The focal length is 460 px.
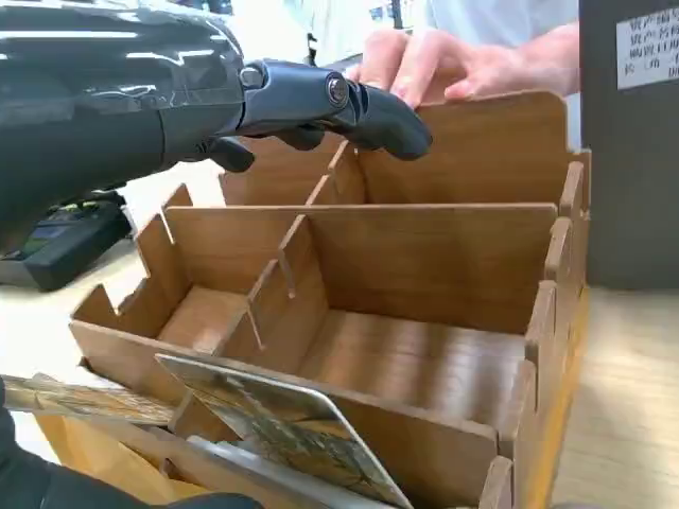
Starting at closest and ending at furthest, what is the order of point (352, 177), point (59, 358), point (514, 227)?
point (514, 227) → point (352, 177) → point (59, 358)

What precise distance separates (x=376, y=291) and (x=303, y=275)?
0.103ft

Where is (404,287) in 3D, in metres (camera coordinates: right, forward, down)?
(0.026, 0.187, 0.014)

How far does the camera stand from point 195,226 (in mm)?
230

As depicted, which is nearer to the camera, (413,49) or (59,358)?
(413,49)

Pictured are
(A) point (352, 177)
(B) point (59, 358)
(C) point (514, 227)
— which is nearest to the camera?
(C) point (514, 227)

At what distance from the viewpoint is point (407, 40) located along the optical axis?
20.9cm

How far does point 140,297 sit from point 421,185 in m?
0.152

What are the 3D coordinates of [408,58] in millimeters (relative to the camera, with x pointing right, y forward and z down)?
(30, 200, -85)

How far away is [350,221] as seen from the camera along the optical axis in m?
0.180

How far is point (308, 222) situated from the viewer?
189mm

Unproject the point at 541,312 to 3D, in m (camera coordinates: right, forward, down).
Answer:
(0.050, 0.116, 0.014)

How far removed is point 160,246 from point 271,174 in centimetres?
7.2

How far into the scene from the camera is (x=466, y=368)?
0.172 meters

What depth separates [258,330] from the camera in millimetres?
169

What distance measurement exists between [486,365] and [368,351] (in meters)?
0.046

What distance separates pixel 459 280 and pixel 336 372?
0.201 ft

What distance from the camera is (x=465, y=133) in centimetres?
18.9

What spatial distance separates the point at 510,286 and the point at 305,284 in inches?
3.17

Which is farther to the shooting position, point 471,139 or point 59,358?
point 59,358

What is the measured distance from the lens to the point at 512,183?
190 millimetres

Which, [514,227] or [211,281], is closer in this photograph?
[514,227]

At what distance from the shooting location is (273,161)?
24.7 cm
